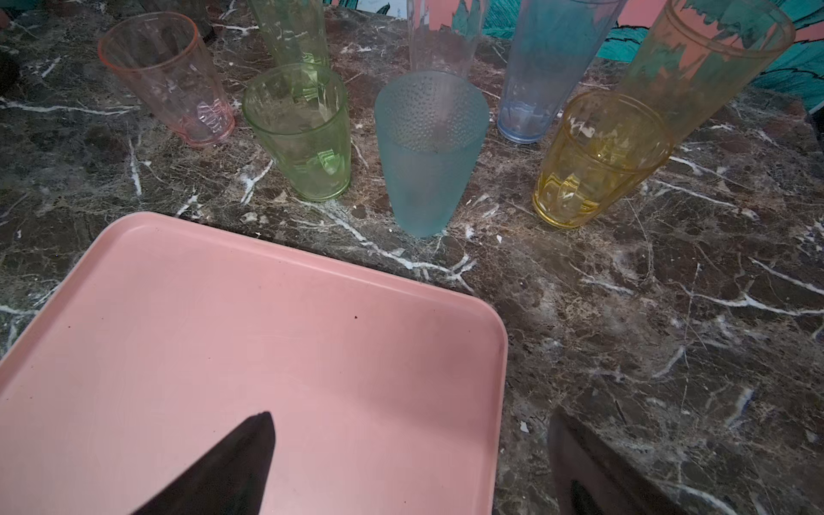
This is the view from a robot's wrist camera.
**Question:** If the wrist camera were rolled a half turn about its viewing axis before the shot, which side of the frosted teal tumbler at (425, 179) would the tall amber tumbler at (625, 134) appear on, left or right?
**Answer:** Left.

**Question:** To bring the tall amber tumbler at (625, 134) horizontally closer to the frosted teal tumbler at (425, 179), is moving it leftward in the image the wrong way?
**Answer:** No.

